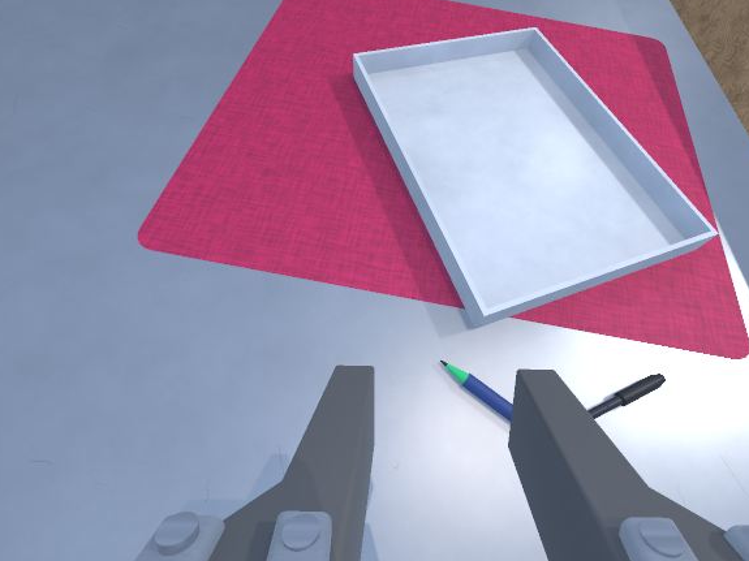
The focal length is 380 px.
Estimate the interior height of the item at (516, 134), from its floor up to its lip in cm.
2.2

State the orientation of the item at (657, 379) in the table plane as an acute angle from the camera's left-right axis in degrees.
21

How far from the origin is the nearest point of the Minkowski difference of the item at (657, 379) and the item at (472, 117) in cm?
7.4

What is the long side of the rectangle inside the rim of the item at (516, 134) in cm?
29.0

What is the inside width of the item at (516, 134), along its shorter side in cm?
20.9

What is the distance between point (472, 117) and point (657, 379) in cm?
28.2

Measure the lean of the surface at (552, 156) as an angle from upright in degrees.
90

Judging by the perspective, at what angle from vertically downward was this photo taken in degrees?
27

